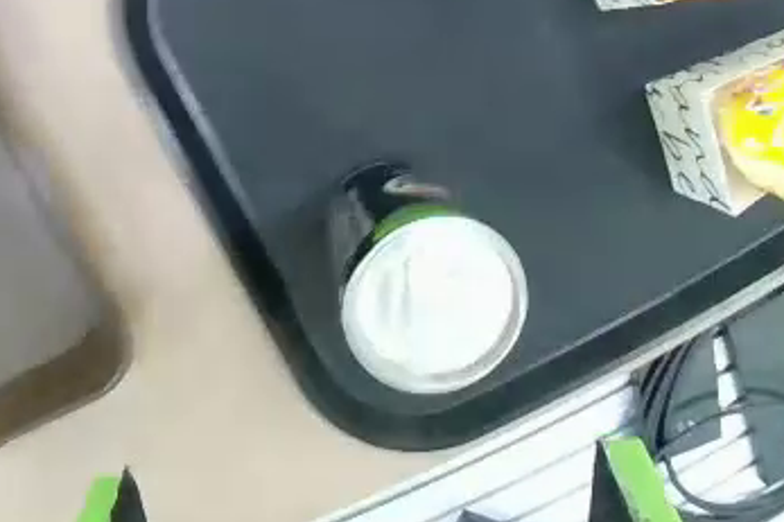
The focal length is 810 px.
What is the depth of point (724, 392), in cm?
53.5
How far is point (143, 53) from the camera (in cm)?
32.0
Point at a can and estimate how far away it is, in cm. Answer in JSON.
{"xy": [430, 281], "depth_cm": 22.6}
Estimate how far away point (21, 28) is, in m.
0.32
